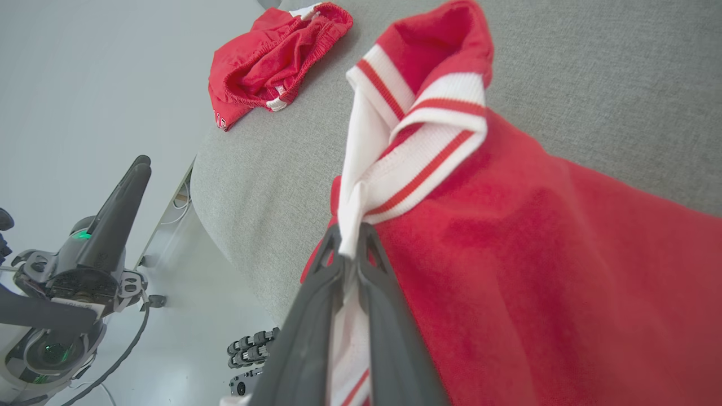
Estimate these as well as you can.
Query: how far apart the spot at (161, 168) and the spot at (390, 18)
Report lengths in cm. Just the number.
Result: 102.3
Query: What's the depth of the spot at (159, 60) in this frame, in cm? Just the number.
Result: 81.2
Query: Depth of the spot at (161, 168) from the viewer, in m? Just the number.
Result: 0.976
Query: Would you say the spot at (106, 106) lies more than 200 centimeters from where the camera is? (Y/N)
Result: N
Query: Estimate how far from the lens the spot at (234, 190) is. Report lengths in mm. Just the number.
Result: 352
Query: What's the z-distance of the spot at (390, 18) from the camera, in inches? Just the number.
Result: 10.7
